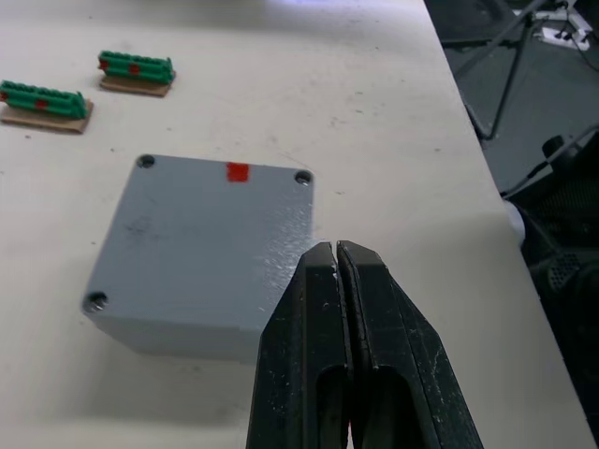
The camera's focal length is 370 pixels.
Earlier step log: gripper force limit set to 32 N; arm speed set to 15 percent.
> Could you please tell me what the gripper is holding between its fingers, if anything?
The gripper's fingers appear closed together with nothing held between them.
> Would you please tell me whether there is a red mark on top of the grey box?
Yes, there is a red mark on top of the grey box.
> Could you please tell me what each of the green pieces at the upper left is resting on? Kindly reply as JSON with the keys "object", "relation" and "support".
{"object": "each green piece", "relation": "on", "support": "a flat brown piece"}
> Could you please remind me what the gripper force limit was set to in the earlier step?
The gripper force limit was set to 32 N.
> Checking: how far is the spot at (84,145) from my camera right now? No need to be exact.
9 inches
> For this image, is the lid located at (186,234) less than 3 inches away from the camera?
nope
